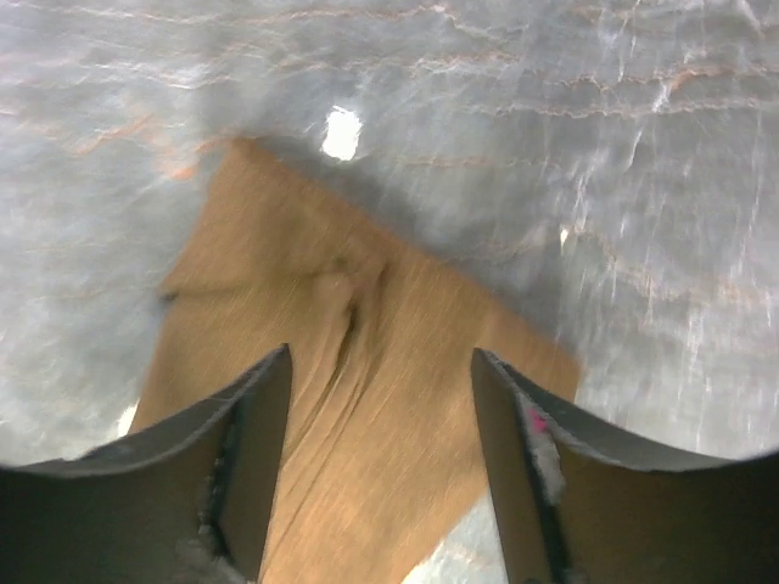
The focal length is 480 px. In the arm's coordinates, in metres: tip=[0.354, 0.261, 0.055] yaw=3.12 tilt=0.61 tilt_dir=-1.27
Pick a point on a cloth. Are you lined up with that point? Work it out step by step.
Cloth: pixel (282, 264)
Where the gripper would land if it went straight down: (405, 315)
Offset right in the image ≈ -0.049 m
Offset up in the image ≈ 0.019 m
Image right, in the arm's axes = (cos(yaw), sin(yaw)) = (cos(3.12), sin(3.12)) = (-1.000, 0.022)
Image up, in the arm's axes = (-sin(yaw), cos(yaw)) = (-0.022, -1.000)
Move = offset right * image right + offset up * image up = -0.049 * (-1.000, 0.022) + 0.019 * (-0.022, -1.000) = (0.049, -0.020) m
Goal = tip + move = (0.354, 0.261) + (0.049, -0.020) = (0.403, 0.241) m
Distance to move = sqrt(0.049^2 + (-0.020)^2) = 0.053 m
Lined up (within 0.02 m)? 0.053 >= 0.02, so no
